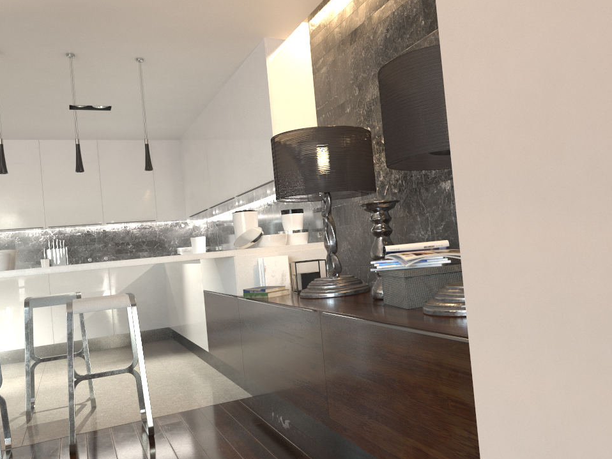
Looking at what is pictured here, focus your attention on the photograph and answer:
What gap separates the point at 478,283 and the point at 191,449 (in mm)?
2322

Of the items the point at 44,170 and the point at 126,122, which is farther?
the point at 44,170

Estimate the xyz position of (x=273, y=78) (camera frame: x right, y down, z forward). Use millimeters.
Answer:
(-231, -1085, 4086)

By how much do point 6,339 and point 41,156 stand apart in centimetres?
209

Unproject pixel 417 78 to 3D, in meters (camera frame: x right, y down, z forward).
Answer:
(0.38, -0.52, 1.89)

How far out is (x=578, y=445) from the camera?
0.90 meters

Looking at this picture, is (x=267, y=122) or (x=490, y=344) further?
(x=267, y=122)

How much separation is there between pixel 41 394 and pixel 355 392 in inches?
135

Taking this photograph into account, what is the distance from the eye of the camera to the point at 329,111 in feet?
13.0

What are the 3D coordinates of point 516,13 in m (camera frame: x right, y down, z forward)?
(0.37, -0.38, 0.96)

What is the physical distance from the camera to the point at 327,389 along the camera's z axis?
254 centimetres

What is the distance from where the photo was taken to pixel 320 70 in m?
4.07

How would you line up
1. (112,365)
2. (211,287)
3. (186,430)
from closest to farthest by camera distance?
(186,430) → (211,287) → (112,365)

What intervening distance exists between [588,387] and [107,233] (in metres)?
7.20

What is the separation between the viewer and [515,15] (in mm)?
958

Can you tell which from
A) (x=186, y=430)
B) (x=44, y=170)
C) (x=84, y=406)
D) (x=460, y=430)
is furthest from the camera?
(x=44, y=170)

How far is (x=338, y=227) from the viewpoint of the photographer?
3970mm

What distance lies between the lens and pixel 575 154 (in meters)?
0.87

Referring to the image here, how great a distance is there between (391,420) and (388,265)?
679mm

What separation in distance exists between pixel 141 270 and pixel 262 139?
3.37 metres

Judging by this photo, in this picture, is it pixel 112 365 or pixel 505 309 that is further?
pixel 112 365

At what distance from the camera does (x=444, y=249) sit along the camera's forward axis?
2.61m

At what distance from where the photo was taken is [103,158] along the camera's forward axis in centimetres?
716
